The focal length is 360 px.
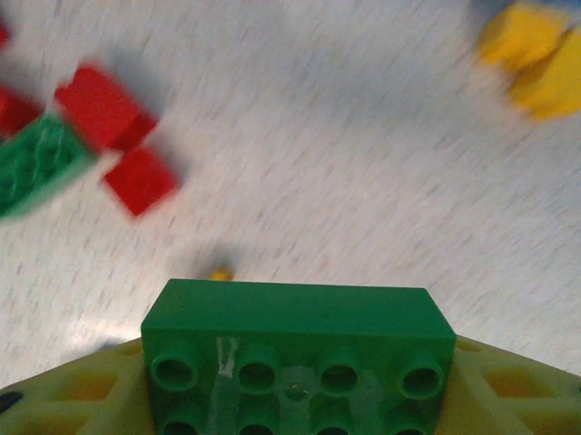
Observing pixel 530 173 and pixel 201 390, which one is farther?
pixel 530 173

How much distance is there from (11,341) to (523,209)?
1.165ft

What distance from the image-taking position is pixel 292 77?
22.4 centimetres

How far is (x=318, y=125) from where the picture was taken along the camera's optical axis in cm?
22.8

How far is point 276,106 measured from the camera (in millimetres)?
226

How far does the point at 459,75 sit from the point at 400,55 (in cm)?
4.1

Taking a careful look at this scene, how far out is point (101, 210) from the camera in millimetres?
227

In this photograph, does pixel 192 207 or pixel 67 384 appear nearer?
pixel 67 384

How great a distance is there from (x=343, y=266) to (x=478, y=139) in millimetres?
123

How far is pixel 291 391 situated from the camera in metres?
0.08

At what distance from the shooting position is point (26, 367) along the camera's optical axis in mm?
236

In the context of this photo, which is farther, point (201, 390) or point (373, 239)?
point (373, 239)

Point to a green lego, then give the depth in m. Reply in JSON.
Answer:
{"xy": [300, 349], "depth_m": 0.073}

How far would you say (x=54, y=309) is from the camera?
233 millimetres

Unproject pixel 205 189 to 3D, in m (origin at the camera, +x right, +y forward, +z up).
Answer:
(-0.056, 0.229, 0.020)

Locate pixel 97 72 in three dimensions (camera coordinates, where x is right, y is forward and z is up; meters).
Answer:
(-0.105, 0.190, 0.080)

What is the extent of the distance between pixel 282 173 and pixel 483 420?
0.604 feet

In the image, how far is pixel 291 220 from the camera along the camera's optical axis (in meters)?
0.23
